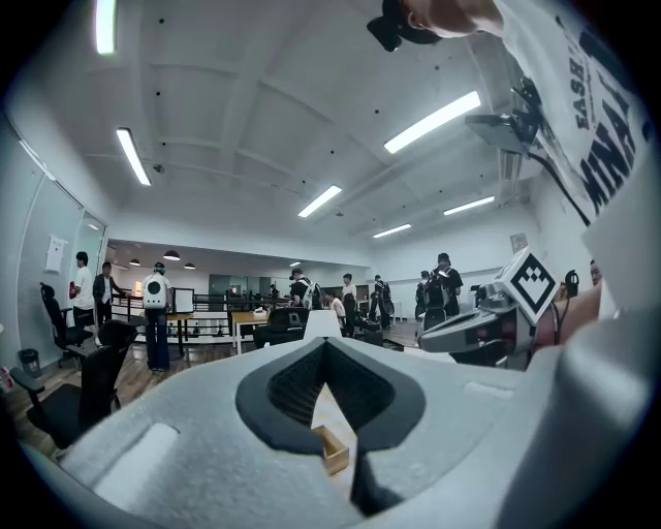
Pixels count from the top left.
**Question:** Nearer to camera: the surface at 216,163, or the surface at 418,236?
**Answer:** the surface at 216,163

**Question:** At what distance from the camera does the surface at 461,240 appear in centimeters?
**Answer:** about 382 cm

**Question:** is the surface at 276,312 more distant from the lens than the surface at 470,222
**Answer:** no

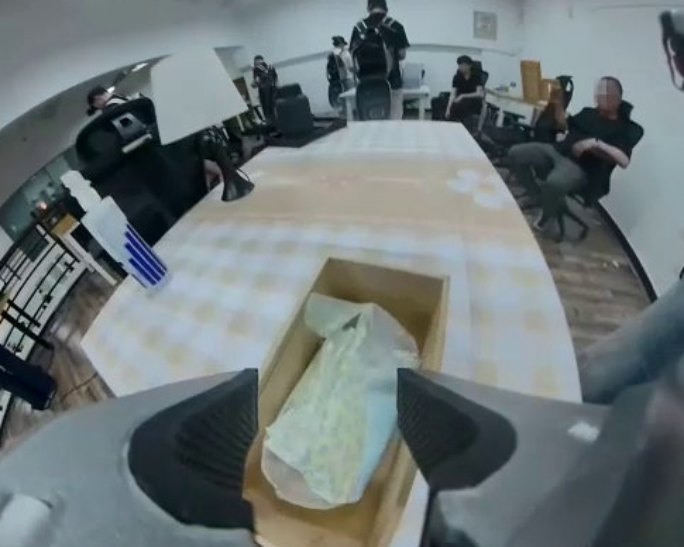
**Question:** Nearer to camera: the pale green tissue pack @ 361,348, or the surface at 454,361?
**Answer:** the pale green tissue pack @ 361,348

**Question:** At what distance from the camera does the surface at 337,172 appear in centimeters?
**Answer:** about 51 cm

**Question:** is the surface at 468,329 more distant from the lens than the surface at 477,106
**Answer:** no

